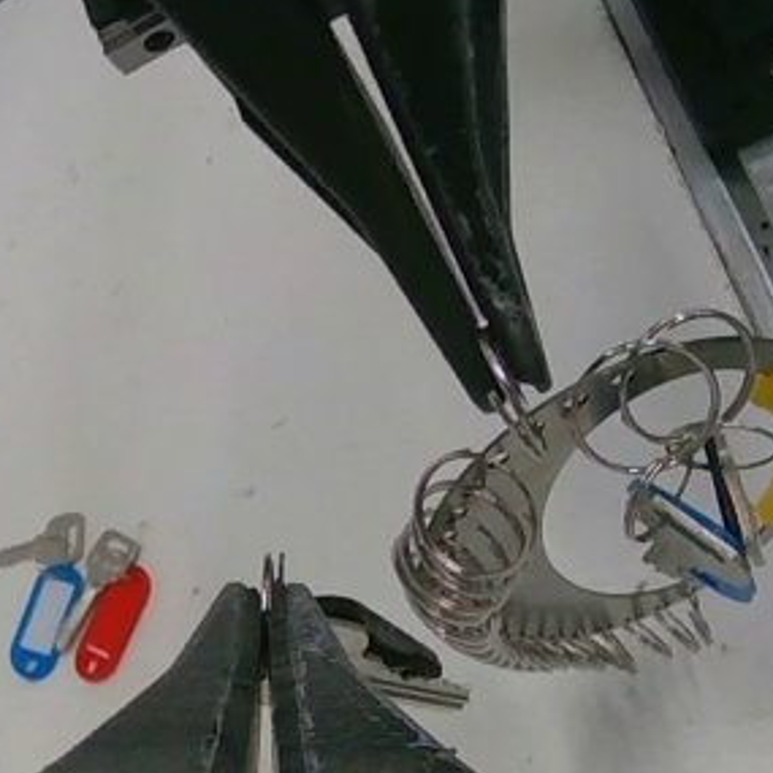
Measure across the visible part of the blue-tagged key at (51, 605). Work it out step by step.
True size: about 4.9 cm
Endpoints: (25, 679), (66, 564)
Size in the image = sqrt((66 - 25)^2 + (679 - 564)^2) = 122 px
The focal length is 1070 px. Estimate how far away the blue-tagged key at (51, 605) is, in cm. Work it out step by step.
Distance = focal length * true size / size in the image = 1070 * 4.9 / 122 = 43.0 cm
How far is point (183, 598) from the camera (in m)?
0.409
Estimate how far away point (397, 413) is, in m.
0.394
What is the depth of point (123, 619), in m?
0.415
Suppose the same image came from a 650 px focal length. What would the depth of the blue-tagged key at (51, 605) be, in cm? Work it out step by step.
Distance = focal length * true size / size in the image = 650 * 4.9 / 122 = 26.1 cm
